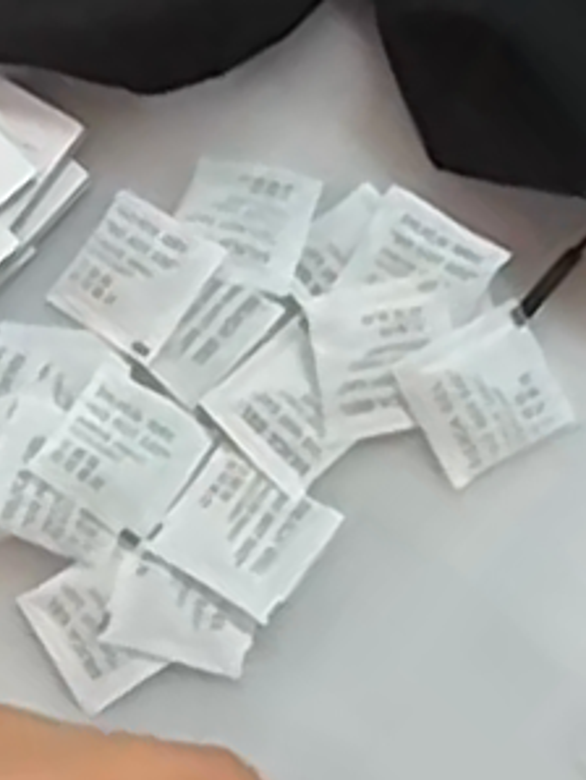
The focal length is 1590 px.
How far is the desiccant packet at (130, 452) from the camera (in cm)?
44.7
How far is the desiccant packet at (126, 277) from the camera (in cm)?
46.4
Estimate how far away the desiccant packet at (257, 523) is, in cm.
44.4
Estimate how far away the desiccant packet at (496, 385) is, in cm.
44.7
